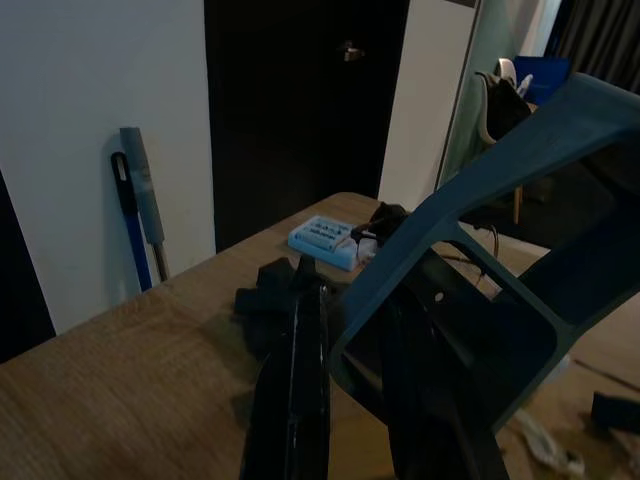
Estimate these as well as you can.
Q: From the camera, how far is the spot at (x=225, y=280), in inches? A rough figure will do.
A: 15 inches.
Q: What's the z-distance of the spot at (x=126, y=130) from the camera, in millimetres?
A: 634 millimetres.
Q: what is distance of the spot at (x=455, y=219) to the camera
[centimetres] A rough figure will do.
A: 9 centimetres.
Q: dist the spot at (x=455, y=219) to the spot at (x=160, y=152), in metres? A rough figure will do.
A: 0.71 metres.
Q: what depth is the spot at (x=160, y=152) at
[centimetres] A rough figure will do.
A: 72 centimetres.
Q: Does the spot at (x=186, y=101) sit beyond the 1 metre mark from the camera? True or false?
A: False.
